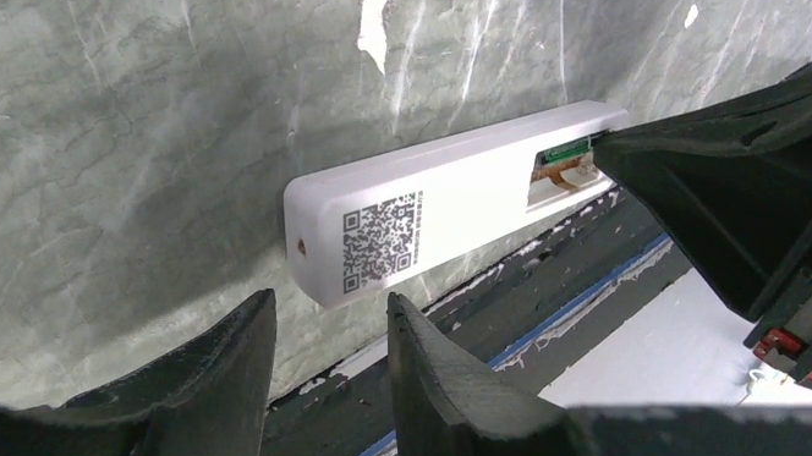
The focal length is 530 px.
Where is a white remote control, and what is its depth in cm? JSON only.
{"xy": [446, 207], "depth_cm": 16.6}
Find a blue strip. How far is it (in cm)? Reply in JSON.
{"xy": [569, 311], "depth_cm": 28.8}
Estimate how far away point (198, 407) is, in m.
0.07
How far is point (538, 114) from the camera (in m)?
0.20
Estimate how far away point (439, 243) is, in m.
0.17
